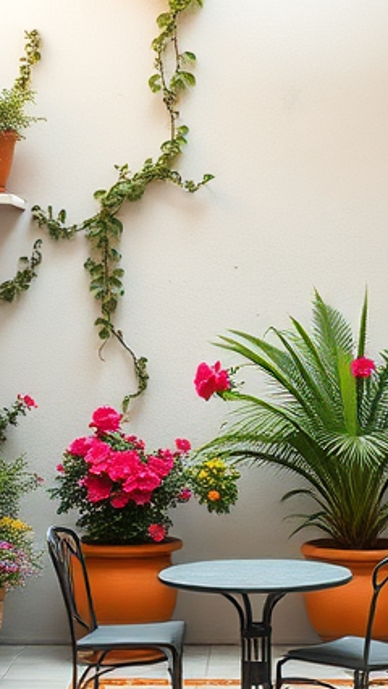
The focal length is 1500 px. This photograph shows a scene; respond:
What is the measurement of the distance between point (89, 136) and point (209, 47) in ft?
2.50

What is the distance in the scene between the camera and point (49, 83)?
25.7 feet

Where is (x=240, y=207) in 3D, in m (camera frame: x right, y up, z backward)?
(0.24, 0.70, -7.77)

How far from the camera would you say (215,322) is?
7.76 m

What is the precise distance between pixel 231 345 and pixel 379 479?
3.22 ft

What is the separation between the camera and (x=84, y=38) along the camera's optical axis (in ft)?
25.7

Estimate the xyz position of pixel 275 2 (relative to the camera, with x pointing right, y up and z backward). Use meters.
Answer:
(0.42, 1.74, -7.82)

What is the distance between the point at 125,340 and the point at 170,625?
2426 millimetres

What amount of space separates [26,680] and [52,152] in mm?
2713

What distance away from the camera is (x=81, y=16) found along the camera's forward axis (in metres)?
7.85

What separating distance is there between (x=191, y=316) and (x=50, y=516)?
1.25m

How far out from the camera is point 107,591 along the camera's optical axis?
23.0 ft

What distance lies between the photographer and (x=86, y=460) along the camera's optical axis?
285 inches

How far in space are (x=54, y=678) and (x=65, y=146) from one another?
108 inches

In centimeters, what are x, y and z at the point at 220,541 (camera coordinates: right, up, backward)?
(14, -101, -768)

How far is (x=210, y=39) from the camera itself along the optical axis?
7.82 m

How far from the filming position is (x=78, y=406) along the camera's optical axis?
774 cm

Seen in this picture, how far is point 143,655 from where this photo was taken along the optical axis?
6.98m
